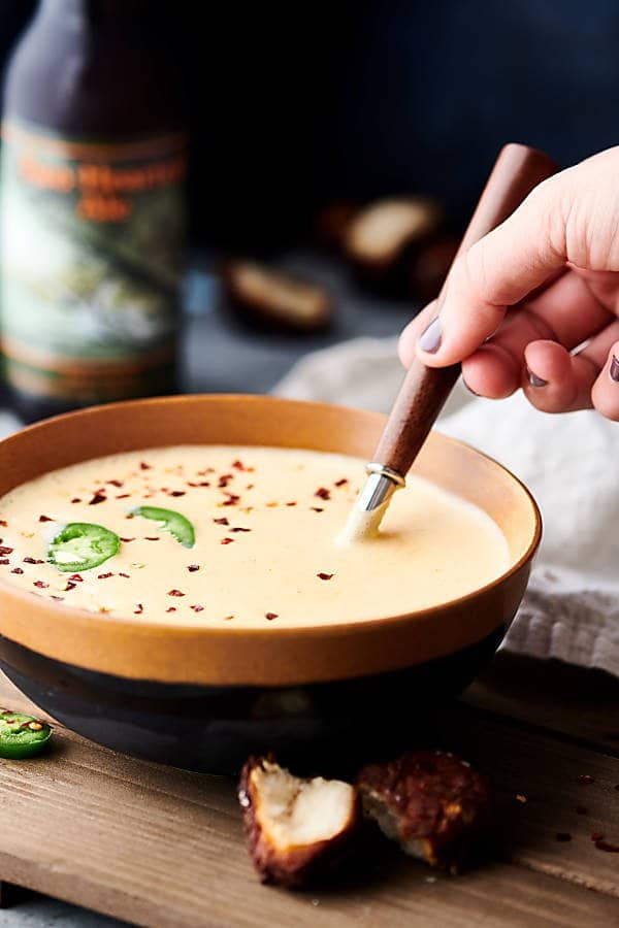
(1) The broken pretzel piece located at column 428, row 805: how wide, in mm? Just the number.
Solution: 27
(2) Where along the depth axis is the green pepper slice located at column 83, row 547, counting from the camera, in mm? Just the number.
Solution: 587
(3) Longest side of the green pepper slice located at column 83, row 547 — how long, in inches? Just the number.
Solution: 0.8
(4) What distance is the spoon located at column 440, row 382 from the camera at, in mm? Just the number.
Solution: 613
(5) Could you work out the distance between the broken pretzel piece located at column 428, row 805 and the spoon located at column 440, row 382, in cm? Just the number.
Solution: 13.4
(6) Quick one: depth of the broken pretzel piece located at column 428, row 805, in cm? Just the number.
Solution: 53.6
